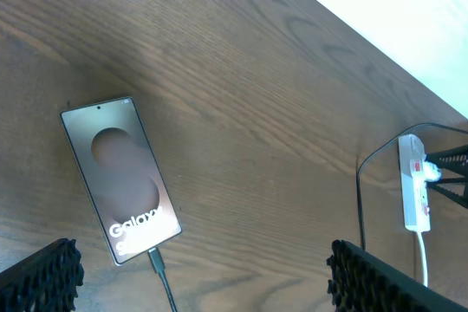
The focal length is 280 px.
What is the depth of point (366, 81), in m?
0.61
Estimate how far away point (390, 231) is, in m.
0.54
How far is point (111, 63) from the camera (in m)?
0.32
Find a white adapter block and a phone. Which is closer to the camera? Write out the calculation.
White adapter block: at (420, 172), depth ≈ 57.1 cm
Phone: at (102, 125), depth ≈ 28.9 cm
Compare the depths: 28.9 < 57.1
Answer: phone
